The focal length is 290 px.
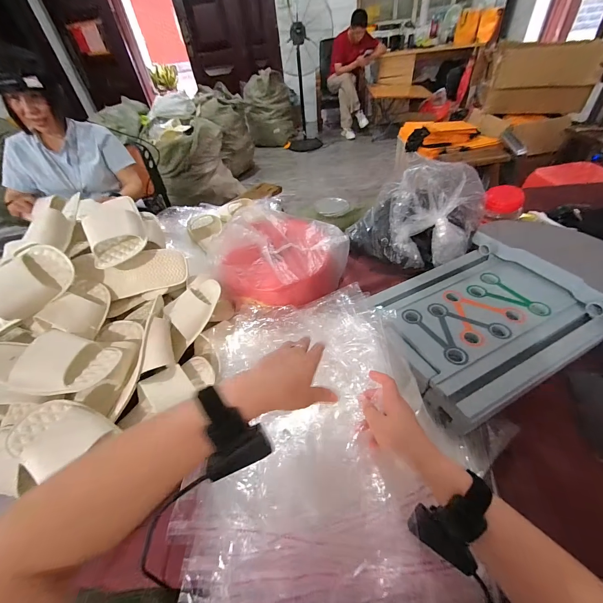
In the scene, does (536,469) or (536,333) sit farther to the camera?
(536,333)

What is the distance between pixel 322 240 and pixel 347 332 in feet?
0.856

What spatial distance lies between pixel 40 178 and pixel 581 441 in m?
1.836

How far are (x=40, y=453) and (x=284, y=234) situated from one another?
608 millimetres

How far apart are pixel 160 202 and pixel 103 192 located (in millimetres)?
282

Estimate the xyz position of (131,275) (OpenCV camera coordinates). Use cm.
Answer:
(-38.0, -5.9, 65.3)

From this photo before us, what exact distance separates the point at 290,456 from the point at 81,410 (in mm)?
370

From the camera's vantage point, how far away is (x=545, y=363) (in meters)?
0.494

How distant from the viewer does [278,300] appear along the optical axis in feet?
2.100

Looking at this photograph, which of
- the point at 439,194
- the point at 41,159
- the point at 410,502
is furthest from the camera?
the point at 41,159

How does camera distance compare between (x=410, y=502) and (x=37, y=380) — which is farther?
(x=37, y=380)

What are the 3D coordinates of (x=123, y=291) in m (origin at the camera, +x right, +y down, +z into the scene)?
(-0.396, -0.022, 0.650)

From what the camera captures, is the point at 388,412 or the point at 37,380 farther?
the point at 37,380

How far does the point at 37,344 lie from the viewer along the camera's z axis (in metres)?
0.546

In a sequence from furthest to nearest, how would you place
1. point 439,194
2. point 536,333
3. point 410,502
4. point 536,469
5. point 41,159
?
1. point 41,159
2. point 439,194
3. point 536,333
4. point 536,469
5. point 410,502

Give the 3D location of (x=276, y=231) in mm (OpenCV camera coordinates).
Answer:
(-62, -175, 726)

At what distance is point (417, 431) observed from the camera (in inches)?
14.63

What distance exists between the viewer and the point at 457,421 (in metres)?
0.473

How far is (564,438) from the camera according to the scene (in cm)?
48.0

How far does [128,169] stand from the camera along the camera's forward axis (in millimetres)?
1375

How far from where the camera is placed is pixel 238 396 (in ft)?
0.936

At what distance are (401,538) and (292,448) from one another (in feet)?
0.561

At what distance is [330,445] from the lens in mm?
440
